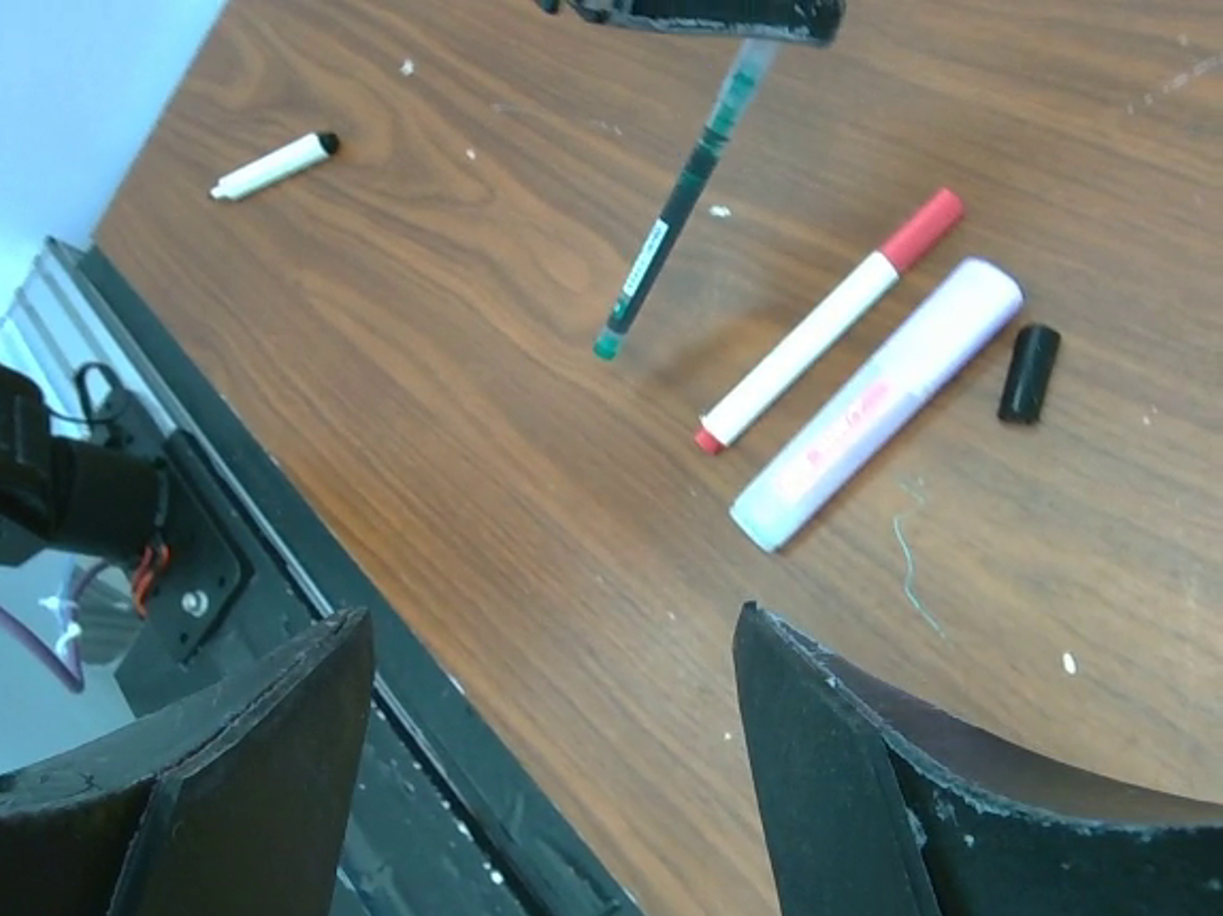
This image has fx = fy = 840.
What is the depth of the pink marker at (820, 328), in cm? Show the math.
Actual size ~ 12.3 cm
Opposite edges: (700, 447), (956, 196)
Apparent size = sqrt((956 - 700)**2 + (447 - 196)**2) = 359 px
Depth = focal length * actual size / apparent size = 840 * 12.3 / 359 = 28.8 cm
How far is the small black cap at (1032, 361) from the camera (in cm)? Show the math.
Actual size ~ 3.2 cm
Opposite edges: (1017, 421), (1042, 324)
Apparent size = sqrt((1042 - 1017)**2 + (421 - 324)**2) = 100 px
Depth = focal length * actual size / apparent size = 840 * 3.2 / 100 = 26.9 cm
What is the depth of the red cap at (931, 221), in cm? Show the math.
Actual size ~ 3.1 cm
Opposite edges: (891, 261), (958, 196)
Apparent size = sqrt((958 - 891)**2 + (261 - 196)**2) = 93 px
Depth = focal length * actual size / apparent size = 840 * 3.1 / 93 = 28.0 cm
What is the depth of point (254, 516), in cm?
46.3
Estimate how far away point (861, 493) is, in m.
0.293
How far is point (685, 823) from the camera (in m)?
0.303
